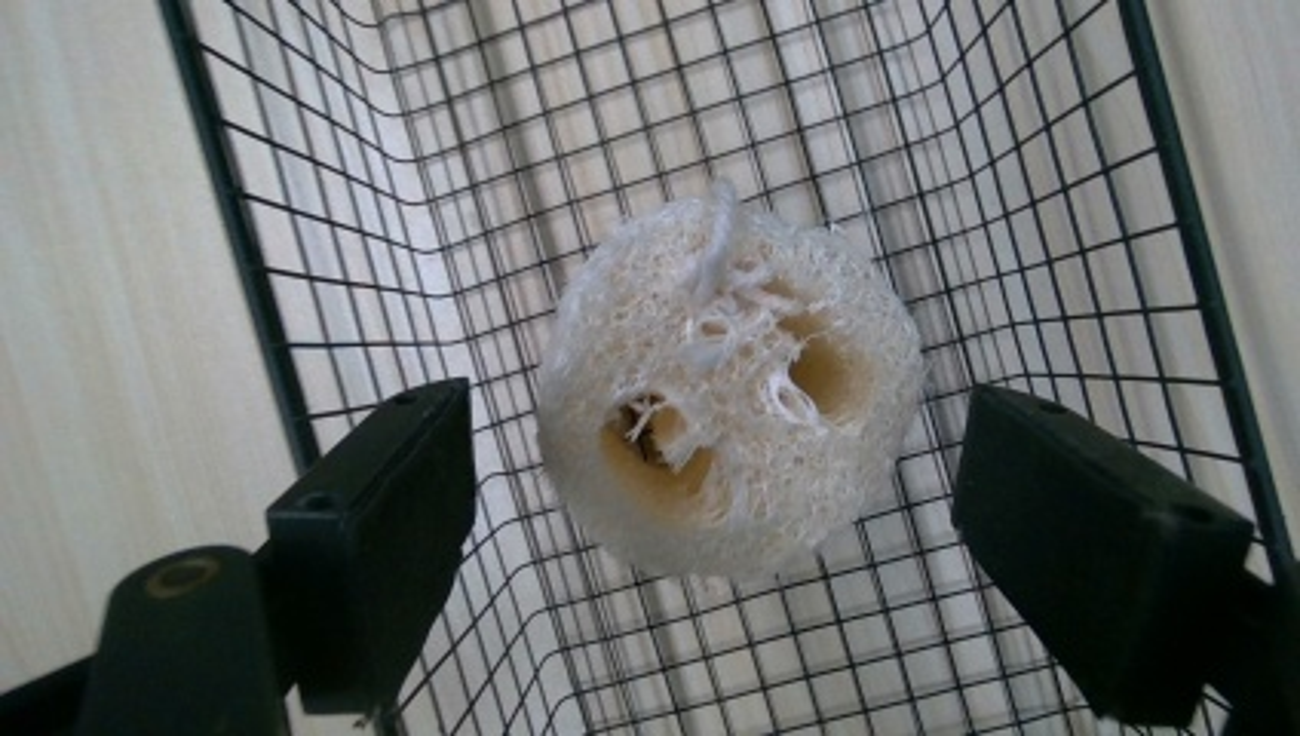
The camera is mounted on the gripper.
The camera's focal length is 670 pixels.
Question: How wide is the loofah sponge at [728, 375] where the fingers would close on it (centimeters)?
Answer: 5.8

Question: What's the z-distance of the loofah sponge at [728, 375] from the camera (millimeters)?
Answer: 103

